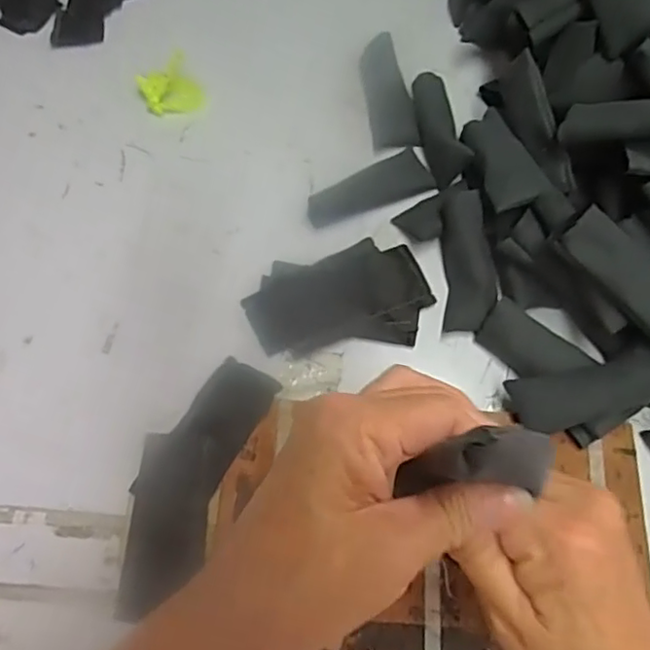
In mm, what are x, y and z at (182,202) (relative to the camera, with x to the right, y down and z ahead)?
(-119, -102, 512)

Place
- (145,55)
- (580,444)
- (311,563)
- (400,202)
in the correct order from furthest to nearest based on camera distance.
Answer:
(145,55), (400,202), (580,444), (311,563)

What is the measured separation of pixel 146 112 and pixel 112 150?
47 mm

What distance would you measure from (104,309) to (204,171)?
0.147 m

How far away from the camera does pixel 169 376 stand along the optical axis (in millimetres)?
443

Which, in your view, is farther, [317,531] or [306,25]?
[306,25]

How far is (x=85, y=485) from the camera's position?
16.41 inches

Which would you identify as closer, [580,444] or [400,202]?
[580,444]

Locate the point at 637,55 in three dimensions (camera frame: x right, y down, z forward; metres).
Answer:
(0.209, -0.180, 0.408)

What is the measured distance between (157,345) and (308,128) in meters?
0.234

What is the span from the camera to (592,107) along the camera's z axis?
1.429 feet

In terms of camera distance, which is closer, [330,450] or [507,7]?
[330,450]

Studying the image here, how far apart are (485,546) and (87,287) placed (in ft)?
1.227

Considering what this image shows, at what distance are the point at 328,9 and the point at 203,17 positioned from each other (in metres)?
0.124

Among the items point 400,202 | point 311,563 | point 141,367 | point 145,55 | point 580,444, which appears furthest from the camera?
point 145,55

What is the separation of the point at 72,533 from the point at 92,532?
0.046ft

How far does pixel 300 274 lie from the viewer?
475 mm

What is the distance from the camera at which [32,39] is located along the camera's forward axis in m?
0.591

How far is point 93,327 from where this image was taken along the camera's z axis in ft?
1.527

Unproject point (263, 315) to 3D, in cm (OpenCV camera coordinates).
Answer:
(-4.7, -0.7, 46.2)

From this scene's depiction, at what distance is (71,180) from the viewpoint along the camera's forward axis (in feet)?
1.724

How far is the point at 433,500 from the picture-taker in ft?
0.639

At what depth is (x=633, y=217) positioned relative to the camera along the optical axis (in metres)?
0.422
